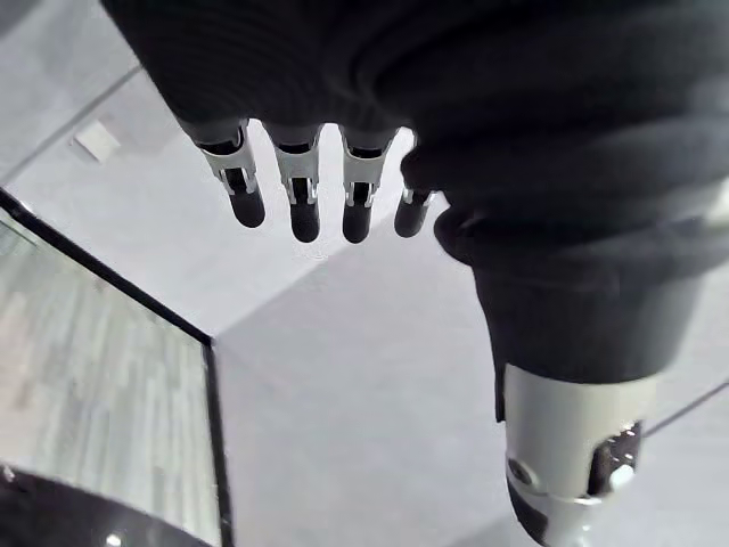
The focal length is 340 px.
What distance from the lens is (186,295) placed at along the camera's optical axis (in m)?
1.34

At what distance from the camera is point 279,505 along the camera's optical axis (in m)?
0.93

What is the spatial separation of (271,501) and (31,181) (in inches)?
43.80

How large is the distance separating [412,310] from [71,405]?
2.989 ft

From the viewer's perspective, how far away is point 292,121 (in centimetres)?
8.2

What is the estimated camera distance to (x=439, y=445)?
850 millimetres

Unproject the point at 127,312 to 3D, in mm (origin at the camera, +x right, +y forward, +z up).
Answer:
(-820, 1146, -92)

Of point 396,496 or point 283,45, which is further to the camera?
point 396,496

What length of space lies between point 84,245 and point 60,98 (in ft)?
1.42

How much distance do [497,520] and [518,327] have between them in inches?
32.42

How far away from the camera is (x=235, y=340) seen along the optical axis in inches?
56.99

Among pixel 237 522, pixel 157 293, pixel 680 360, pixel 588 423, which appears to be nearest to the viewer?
pixel 588 423

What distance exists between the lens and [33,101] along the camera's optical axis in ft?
2.82

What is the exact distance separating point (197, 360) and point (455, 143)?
1469 mm

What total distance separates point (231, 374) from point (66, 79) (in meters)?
1.01

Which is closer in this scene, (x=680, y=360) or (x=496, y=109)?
(x=496, y=109)

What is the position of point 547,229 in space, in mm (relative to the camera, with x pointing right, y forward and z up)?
(31, 62, 10)

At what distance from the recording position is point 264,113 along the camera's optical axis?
0.08 metres

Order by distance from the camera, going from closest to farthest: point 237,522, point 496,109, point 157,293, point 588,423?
point 496,109 < point 588,423 < point 237,522 < point 157,293

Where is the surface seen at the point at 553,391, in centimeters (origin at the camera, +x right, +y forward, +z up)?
(4.8, 9.1, -2.8)

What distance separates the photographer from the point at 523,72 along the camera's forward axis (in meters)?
0.05

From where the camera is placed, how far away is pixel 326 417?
103.5 centimetres

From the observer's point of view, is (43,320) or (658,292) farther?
(43,320)
